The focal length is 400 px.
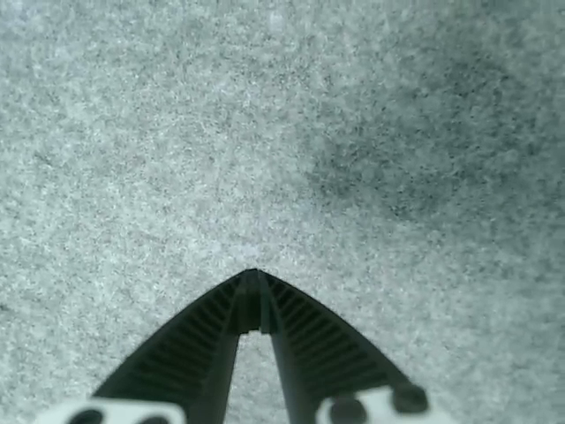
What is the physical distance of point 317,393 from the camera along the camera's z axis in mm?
81

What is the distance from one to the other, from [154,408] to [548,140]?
0.536 ft

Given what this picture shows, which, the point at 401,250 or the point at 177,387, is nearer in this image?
the point at 177,387

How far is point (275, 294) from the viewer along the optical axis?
4.59 inches

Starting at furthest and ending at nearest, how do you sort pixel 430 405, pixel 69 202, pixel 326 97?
pixel 69 202 > pixel 326 97 > pixel 430 405

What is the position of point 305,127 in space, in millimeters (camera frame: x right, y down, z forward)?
(10, -35, 162)

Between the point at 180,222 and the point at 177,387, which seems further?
the point at 180,222

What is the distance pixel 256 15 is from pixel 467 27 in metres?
0.08

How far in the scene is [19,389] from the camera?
0.690 ft

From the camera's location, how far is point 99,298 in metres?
0.19

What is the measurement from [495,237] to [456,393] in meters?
0.08

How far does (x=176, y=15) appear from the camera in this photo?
0.16m

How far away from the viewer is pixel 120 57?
16.2 cm

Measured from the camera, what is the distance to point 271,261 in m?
0.18

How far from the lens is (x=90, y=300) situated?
0.19 m

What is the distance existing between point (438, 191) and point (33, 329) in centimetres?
20.3

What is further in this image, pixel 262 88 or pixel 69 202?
pixel 69 202

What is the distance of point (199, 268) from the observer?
7.19 inches

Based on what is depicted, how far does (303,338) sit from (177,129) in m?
0.11

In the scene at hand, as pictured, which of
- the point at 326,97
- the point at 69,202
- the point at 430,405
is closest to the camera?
the point at 430,405

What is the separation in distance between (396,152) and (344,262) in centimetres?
5.2

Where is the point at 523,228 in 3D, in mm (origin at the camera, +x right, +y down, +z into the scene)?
(100, 6, 164)

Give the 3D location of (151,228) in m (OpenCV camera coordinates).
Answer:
(-0.059, 0.007, 0.180)
